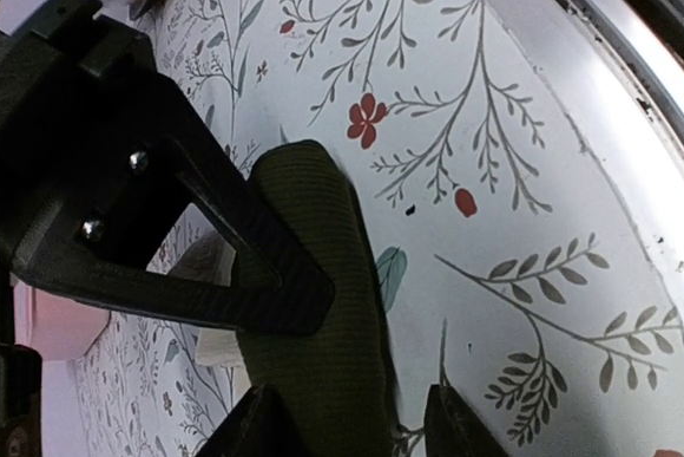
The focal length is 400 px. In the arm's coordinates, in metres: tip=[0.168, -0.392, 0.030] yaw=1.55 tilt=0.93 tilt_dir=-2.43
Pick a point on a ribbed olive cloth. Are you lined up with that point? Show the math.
Ribbed olive cloth: at (326, 374)
Going straight down, the gripper lands at: (367, 399)
Offset right in the picture ≈ -0.009 m
Offset up in the picture ≈ 0.007 m
Picture right, in the arm's axes = (cos(yaw), sin(yaw)) = (cos(1.55), sin(1.55)) = (0.021, 1.000)
Picture up, in the arm's axes = (-sin(yaw), cos(yaw)) = (-1.000, 0.021)
Move = offset right × picture right + offset up × picture up = -0.009 × (0.021, 1.000) + 0.007 × (-1.000, 0.021) = (-0.007, -0.009) m
Goal = tip + move = (0.168, -0.392) + (-0.007, -0.009) = (0.161, -0.401) m
Length of the move = √((-0.007)² + (-0.009)²) = 0.011 m
Lined up (within 0.02 m)? 0.011 < 0.02, so yes
